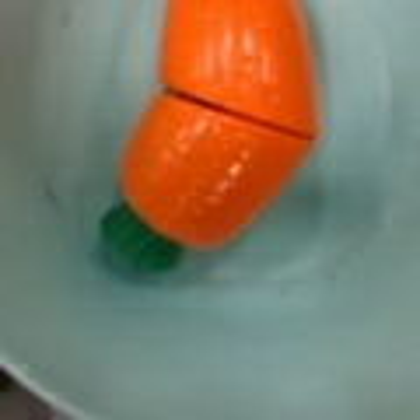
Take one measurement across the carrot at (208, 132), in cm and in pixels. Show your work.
Real size ≈ 3.4 cm
Edge pixels: (143, 112), (301, 160)
Apparent size = √((301 - 143)² + (160 - 112)²) = 165 px
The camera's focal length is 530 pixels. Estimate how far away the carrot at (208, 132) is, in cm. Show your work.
Distance from the camera = focal length · real size / apparent size = 530 · 3.4 / 165 = 10.9 cm
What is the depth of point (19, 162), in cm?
12.1
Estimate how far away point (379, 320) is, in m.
0.127
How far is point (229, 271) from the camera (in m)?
0.143
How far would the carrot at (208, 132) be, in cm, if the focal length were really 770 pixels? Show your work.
Distance from the camera = focal length · real size / apparent size = 770 · 3.4 / 165 = 15.9 cm
